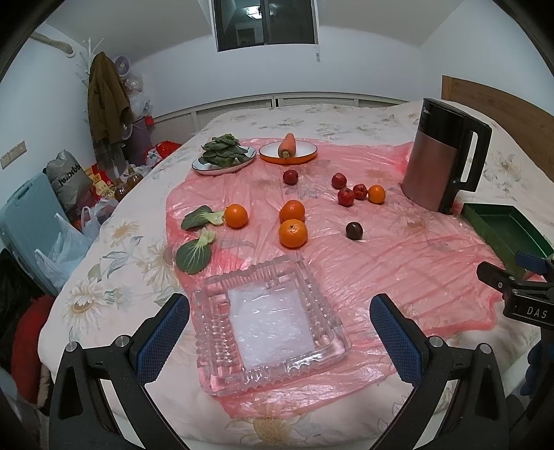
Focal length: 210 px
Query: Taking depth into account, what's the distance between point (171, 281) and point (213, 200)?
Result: 8 in
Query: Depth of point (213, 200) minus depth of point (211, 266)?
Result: 5 in
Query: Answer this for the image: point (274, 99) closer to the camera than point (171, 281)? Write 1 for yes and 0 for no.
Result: 0
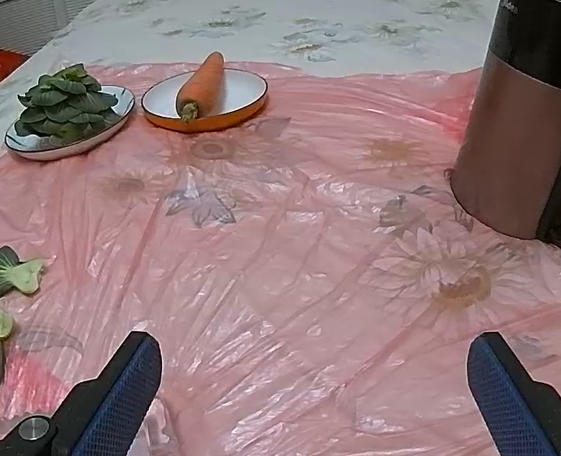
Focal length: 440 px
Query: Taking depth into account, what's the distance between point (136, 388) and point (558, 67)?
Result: 14 in
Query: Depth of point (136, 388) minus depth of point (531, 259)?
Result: -10 in
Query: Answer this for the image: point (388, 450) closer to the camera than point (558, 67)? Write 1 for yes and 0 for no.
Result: 1
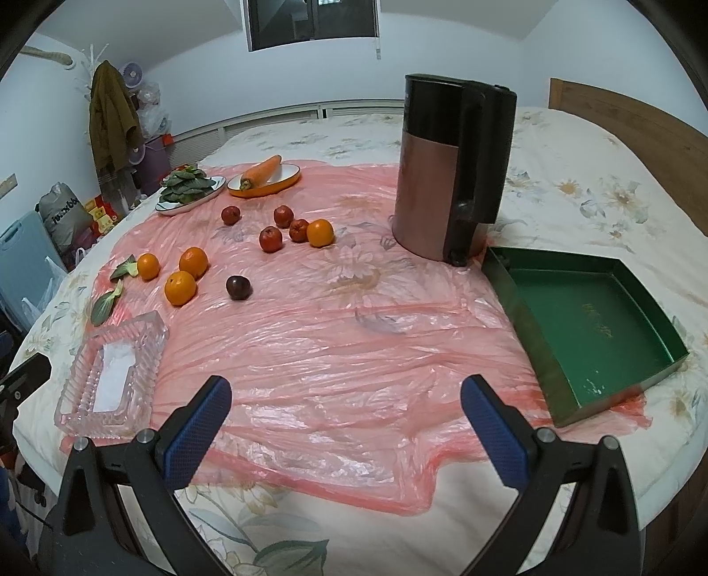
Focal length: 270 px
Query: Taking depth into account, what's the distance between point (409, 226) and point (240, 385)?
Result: 11 in
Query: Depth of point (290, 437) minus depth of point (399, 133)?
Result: -29 in
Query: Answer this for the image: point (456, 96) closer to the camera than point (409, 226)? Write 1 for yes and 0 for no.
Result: 1
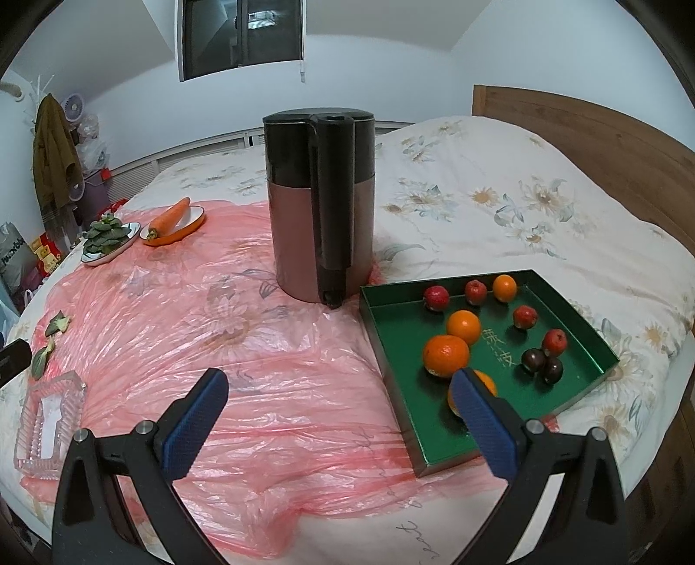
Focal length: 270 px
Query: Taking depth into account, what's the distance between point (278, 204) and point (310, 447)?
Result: 10 in
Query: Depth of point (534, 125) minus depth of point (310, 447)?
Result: 28 in
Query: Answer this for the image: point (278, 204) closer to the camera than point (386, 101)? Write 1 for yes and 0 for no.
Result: 1
